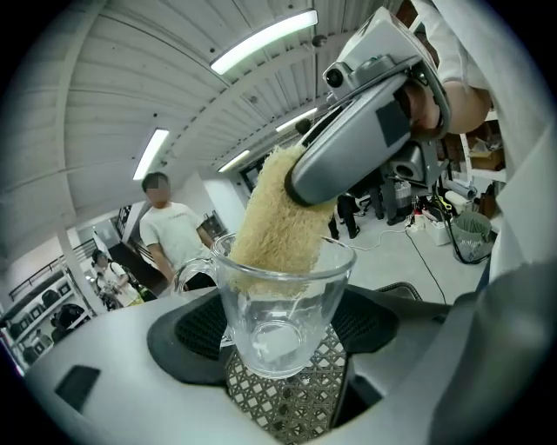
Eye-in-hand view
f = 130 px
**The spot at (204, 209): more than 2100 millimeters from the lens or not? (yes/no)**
Yes.

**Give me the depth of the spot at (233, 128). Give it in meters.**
2.694 meters, roughly.

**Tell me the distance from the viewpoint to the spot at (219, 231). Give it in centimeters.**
Its depth is about 389.8 centimeters.

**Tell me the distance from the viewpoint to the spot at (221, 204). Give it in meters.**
The spot at (221, 204) sits about 3.989 meters away.

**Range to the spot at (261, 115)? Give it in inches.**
The spot at (261, 115) sits about 105.7 inches away.

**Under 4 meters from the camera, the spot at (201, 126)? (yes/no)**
Yes.

